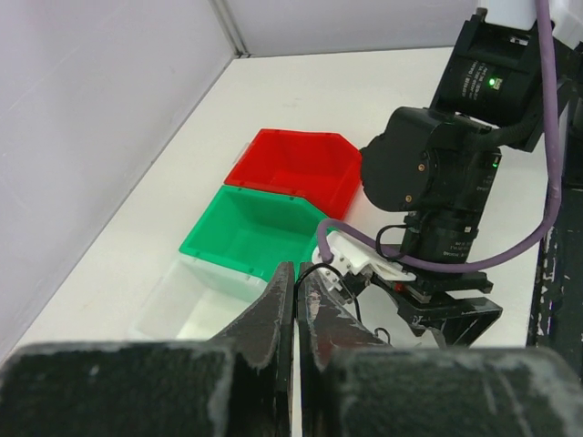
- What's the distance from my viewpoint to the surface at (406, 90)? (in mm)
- 693 mm
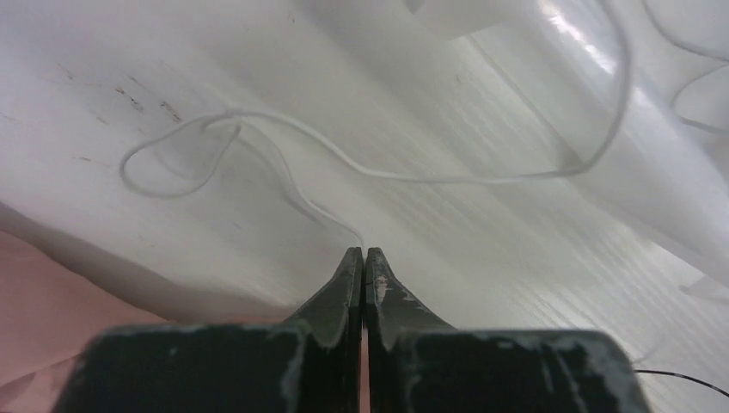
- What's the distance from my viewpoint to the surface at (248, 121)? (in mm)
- 147 mm
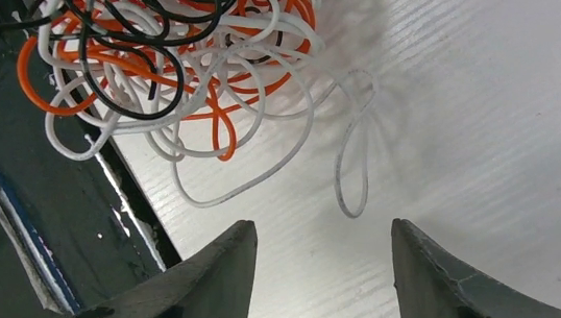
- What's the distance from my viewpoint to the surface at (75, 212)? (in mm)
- 228 mm
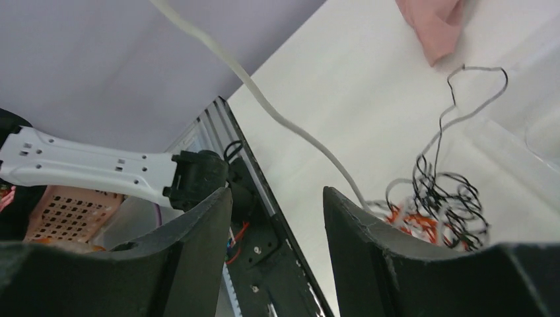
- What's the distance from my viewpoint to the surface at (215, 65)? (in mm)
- 635 mm
